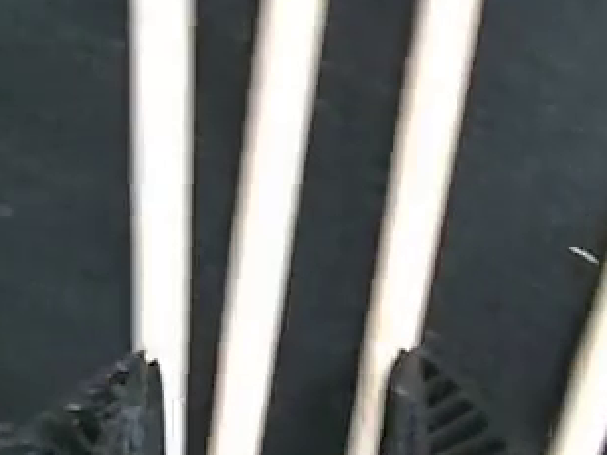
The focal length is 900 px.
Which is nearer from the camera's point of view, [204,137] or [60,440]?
[60,440]

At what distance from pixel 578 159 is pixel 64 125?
74mm

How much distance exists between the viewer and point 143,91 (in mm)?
121

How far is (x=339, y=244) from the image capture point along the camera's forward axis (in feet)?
0.432

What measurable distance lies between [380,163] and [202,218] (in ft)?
0.088

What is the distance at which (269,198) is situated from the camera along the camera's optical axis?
128 mm

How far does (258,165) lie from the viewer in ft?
0.414

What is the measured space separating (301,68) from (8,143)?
0.042 meters

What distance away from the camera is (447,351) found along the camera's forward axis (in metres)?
0.137

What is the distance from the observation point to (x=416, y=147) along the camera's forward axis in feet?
0.419

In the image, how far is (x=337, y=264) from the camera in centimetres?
13.2

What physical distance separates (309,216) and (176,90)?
2.6 centimetres

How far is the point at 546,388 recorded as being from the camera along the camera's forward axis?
0.463 ft

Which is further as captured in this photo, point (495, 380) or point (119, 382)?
point (495, 380)

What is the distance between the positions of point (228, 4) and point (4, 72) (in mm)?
32

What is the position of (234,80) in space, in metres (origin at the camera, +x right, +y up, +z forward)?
(-0.010, 0.020, 0.125)

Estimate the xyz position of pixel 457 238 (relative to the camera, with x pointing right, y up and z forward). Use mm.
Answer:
(22, -2, 134)

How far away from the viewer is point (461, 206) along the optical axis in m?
0.133

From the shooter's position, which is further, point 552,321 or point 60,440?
point 552,321

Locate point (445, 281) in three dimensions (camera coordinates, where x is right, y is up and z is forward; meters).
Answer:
(0.021, -0.008, 0.135)

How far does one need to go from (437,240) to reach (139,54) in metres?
0.051
